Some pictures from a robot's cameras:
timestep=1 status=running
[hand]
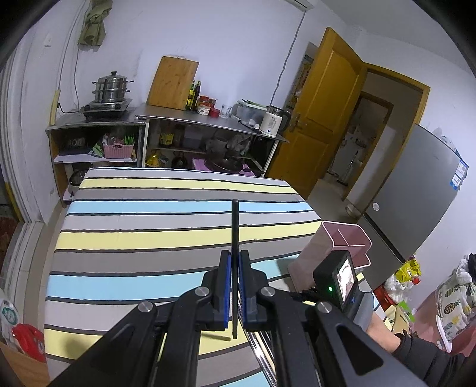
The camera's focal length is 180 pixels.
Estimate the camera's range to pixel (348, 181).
3.46 m.
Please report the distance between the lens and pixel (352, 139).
3.13 m.
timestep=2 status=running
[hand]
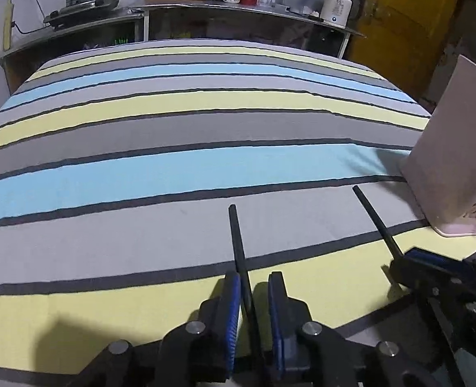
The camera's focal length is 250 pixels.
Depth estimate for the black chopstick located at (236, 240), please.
0.14 m.
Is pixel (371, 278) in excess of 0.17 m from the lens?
Nope.
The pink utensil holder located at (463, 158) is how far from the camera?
0.14 m.
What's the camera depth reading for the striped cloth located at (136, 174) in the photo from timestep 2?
0.17 m.
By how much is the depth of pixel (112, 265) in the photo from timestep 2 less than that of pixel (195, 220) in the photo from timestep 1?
0.30 m.
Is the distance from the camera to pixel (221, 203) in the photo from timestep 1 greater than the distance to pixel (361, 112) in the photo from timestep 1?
Nope.
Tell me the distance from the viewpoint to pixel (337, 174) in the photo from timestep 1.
3.47 m.
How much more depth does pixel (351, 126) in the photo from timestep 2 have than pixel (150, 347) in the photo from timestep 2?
0.18 m.
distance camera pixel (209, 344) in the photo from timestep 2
0.07 m.
